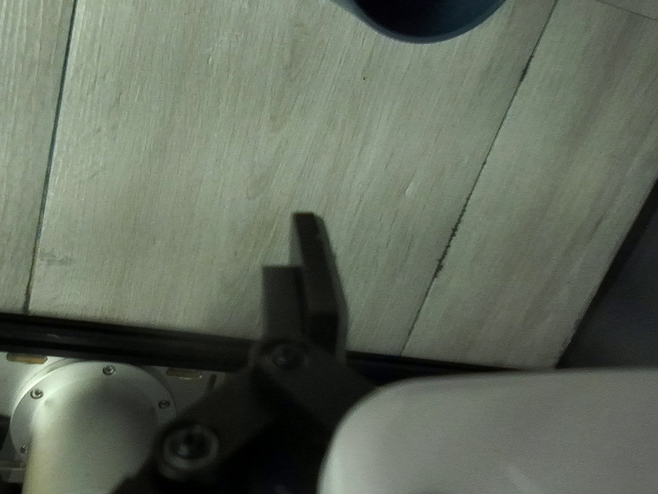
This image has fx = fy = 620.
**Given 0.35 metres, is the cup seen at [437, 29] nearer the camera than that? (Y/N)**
Y

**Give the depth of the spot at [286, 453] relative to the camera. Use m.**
Approx. 0.110 metres

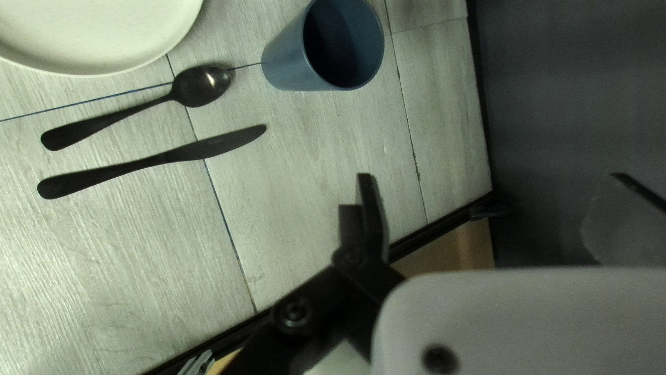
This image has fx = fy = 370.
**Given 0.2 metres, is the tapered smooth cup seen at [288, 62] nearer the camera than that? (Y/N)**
N

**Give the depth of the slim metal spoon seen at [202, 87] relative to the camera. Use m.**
Approx. 0.415 metres

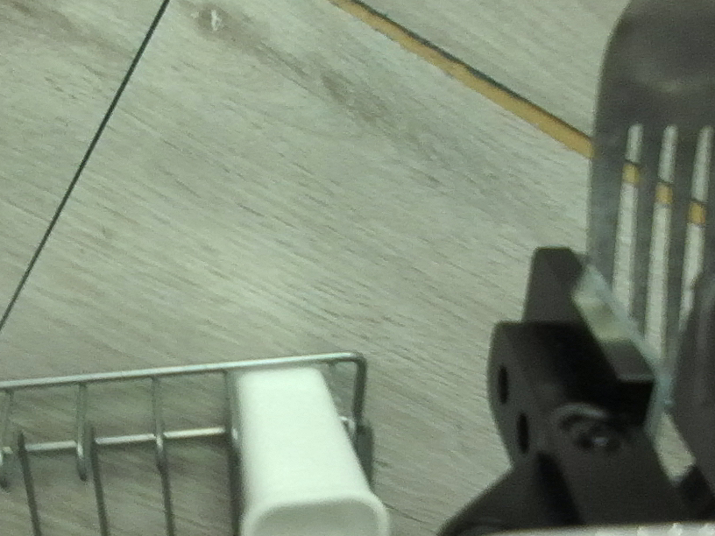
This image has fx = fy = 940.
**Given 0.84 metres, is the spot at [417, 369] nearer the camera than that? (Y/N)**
Y

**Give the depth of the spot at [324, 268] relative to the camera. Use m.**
Approx. 0.362 metres

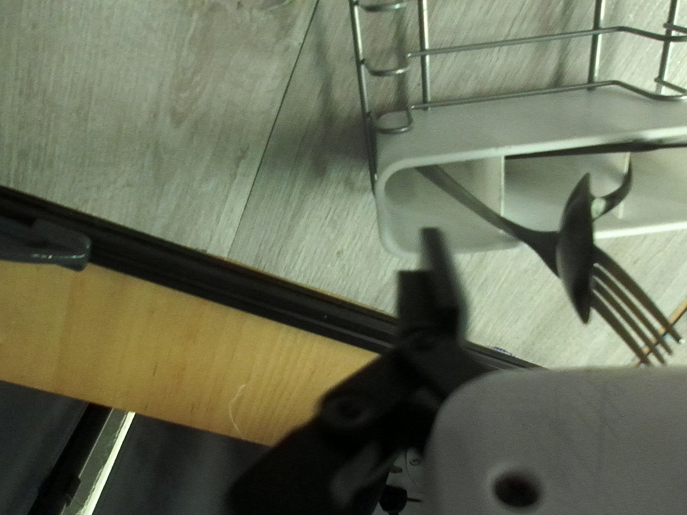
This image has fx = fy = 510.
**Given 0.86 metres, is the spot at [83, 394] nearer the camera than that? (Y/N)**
Y

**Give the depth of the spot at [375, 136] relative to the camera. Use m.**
Approx. 0.282 metres

